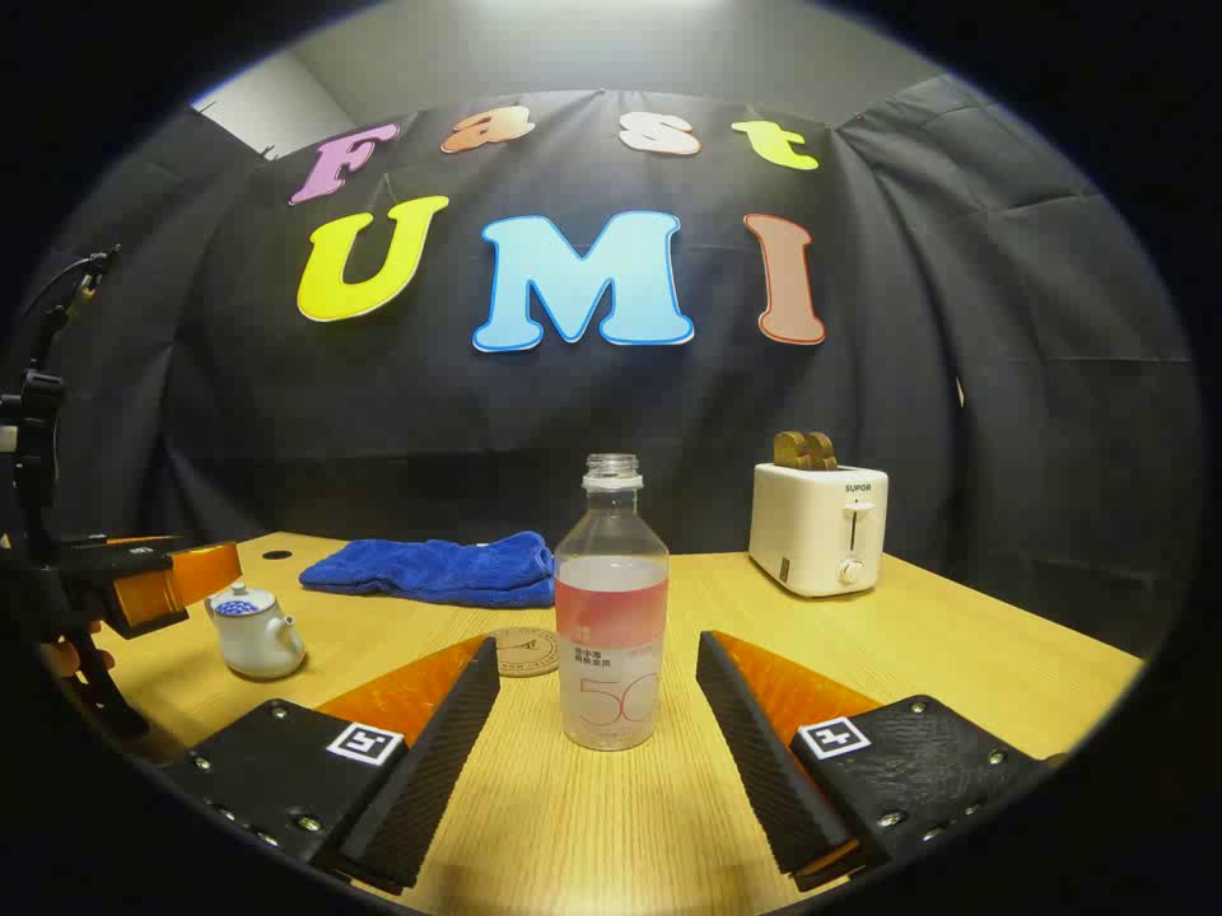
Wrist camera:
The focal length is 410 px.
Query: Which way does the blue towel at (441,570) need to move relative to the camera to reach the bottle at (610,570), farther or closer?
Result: Closer.
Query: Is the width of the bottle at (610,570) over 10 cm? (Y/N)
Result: N.
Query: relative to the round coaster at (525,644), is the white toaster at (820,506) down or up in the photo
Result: Up.
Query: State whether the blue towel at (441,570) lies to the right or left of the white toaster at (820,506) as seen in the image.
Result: Left.
